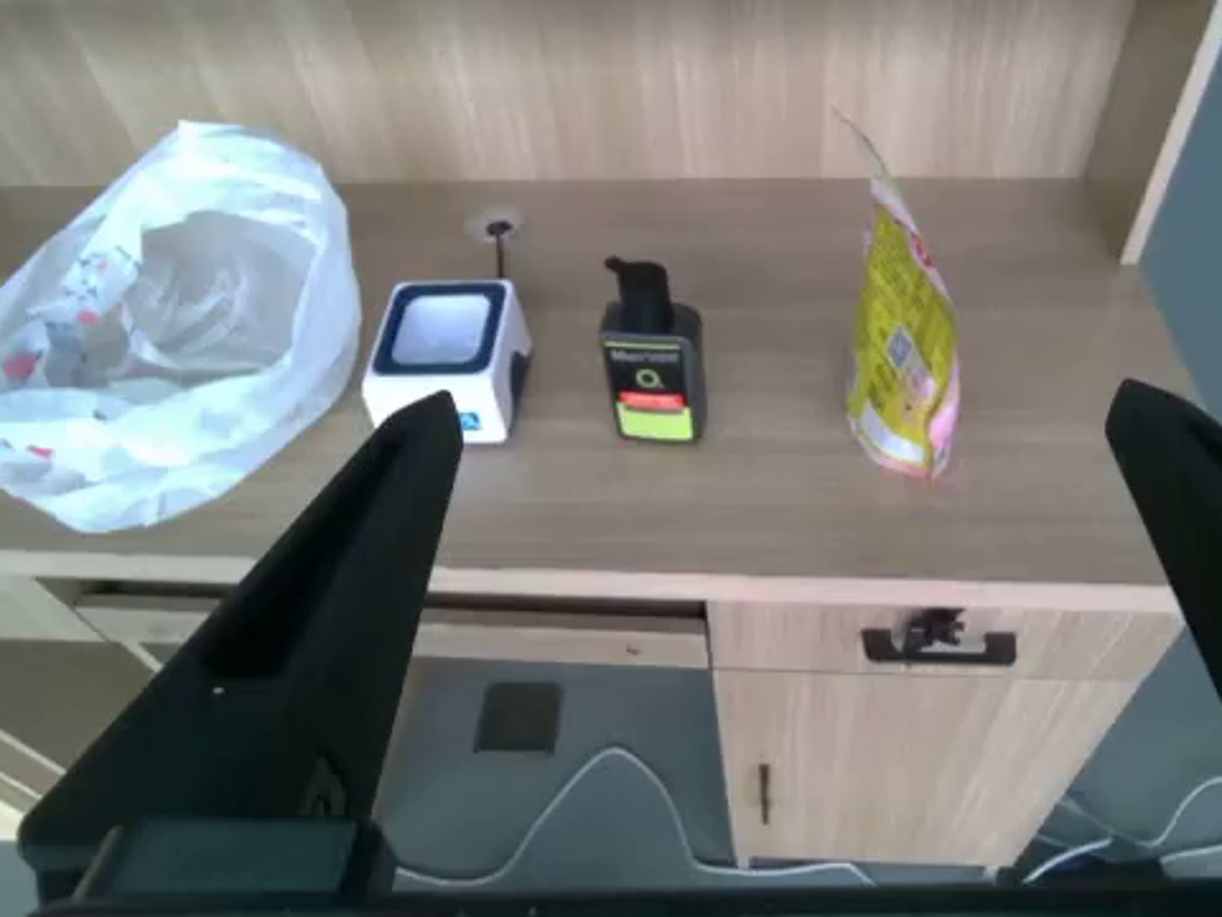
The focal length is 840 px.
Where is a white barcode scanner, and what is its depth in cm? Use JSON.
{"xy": [446, 355], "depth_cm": 58.2}
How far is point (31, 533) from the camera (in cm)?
56.3
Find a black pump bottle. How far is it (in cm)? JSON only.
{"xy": [645, 357], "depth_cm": 54.4}
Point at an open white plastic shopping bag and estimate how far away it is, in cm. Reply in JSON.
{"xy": [146, 281], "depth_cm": 66.9}
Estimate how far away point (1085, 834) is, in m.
1.187
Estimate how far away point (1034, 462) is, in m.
0.590
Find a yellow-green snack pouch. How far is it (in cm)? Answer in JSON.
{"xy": [905, 324], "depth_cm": 50.4}
